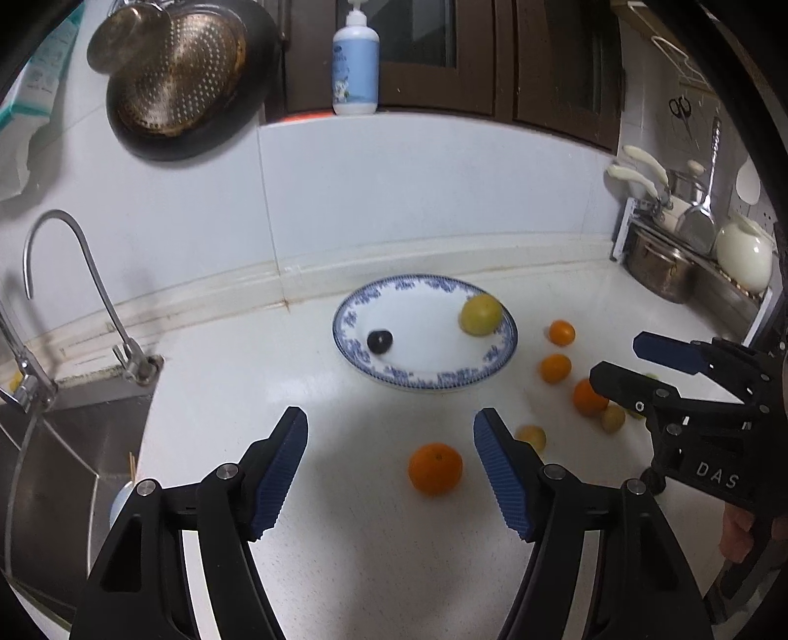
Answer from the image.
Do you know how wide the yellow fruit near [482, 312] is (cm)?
4.6 cm.

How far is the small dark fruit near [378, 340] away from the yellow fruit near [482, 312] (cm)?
12.0 cm.

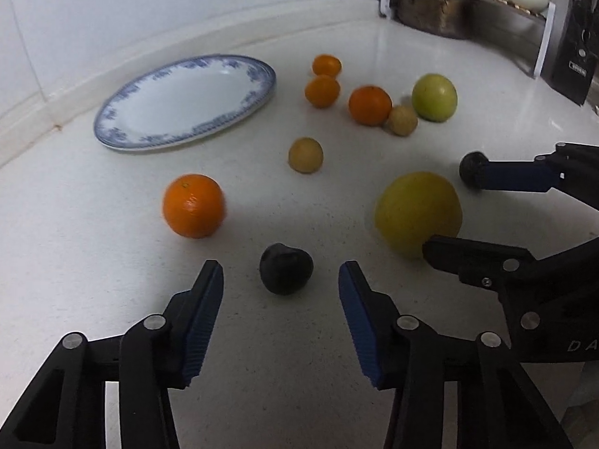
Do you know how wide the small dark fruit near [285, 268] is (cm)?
2.6 cm.

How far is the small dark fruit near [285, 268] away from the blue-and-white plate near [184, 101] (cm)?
24.8 cm.

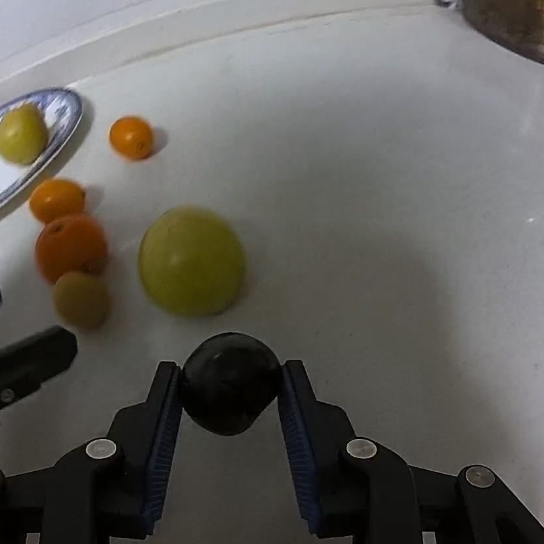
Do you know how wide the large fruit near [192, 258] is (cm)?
4.6 cm.

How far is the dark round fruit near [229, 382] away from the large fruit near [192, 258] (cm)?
6.6 cm.

